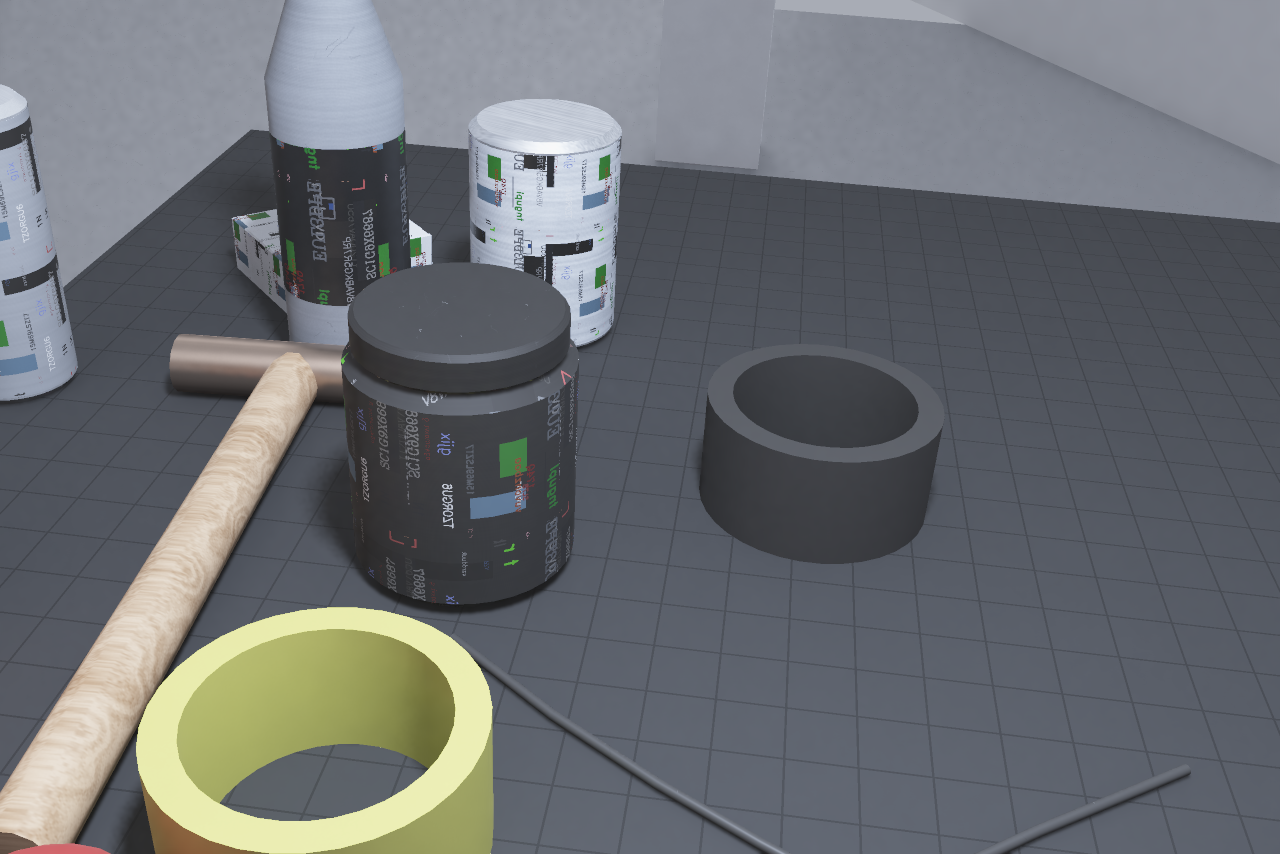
The can @ (549,201) lies at roughly 62 cm from the camera.
In terms of distance to the camera, between the hammer @ (167,580) and the spot at pixel (660,197) the larger belongs to the spot at pixel (660,197).
The spot at pixel (293,840) has a depth from the camera of 33 cm.
Of the spot at pixel (400,299) and the spot at pixel (998,408), the one sitting further away is the spot at pixel (998,408).
The range from the camera to the spot at pixel (816,417) is 59 cm.
The spot at pixel (668,651) lies at roughly 47 cm from the camera.
The 3D distance between the spot at pixel (998,408) and the can @ (549,201) comes to 24 cm.
